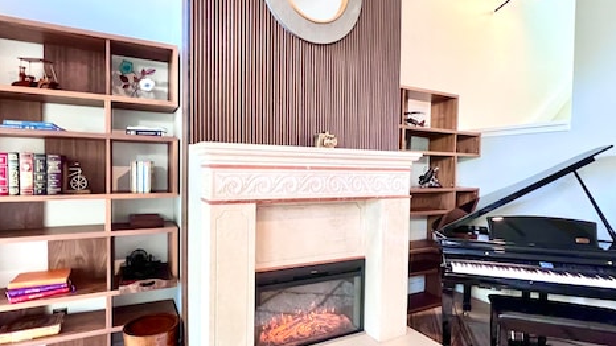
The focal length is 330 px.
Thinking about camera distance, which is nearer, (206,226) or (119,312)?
(206,226)

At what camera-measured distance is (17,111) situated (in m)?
1.91

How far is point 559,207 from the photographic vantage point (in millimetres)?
2853

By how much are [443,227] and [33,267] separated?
2.68 m

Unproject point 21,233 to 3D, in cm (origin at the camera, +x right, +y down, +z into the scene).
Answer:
(-159, 33, 180)

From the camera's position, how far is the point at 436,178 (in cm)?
333

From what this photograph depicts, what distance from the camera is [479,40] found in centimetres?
384

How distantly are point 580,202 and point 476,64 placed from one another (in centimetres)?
187

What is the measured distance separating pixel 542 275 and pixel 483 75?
2.60m

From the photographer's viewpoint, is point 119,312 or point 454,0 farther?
point 454,0

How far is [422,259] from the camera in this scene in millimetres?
3202

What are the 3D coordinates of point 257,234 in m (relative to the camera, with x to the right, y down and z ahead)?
(-0.29, 0.35, 1.88)

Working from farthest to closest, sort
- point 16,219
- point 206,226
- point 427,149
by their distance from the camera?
point 427,149, point 16,219, point 206,226

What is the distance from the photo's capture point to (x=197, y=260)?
1.77 metres

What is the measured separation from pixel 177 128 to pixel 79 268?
3.52ft

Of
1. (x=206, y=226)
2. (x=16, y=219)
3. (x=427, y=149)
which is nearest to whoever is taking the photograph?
(x=206, y=226)

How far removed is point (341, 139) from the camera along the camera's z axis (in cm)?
222

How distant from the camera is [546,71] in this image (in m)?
4.51

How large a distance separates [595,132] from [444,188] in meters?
1.20

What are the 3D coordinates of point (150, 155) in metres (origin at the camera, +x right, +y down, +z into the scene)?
(-1.08, -0.12, 2.24)

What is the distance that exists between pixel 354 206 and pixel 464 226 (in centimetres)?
110

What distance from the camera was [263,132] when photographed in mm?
1965

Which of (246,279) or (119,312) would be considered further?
(119,312)
